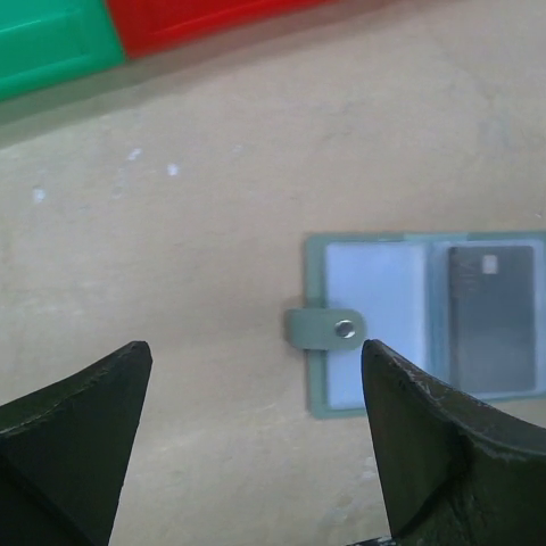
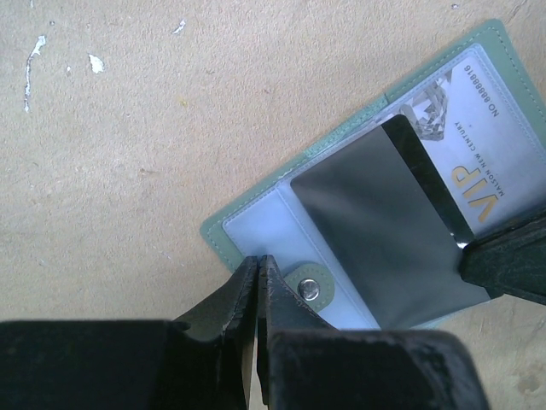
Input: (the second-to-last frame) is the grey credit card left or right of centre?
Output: right
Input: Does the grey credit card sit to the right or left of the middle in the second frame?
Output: right
